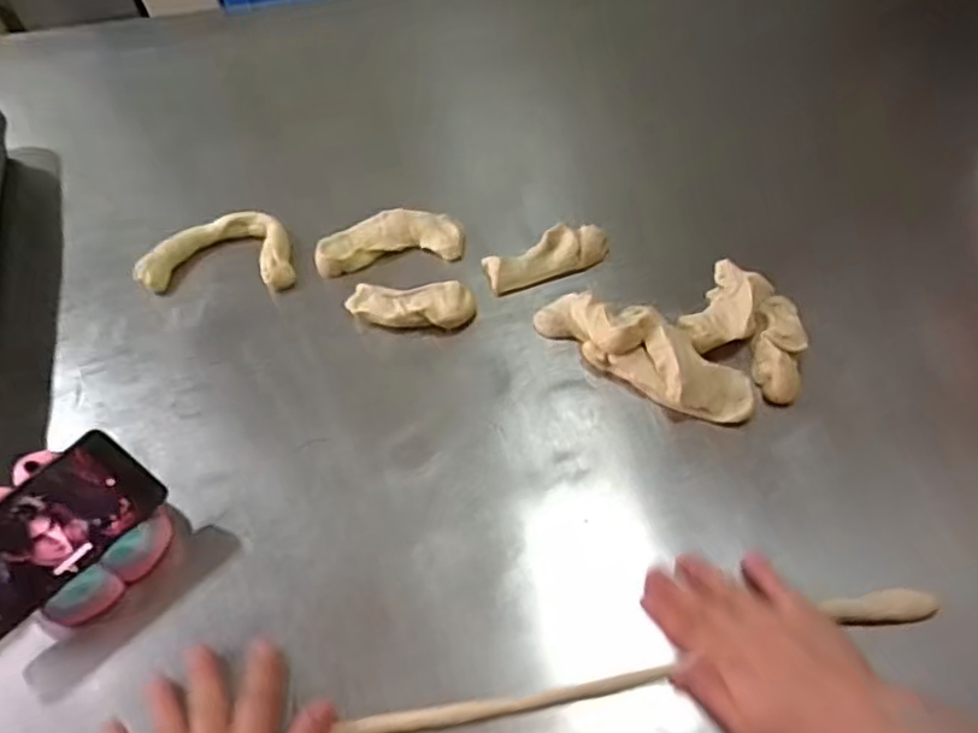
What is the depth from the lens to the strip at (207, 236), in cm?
70.5
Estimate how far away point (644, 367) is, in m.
0.596
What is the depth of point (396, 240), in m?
0.699
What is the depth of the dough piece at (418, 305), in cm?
66.5
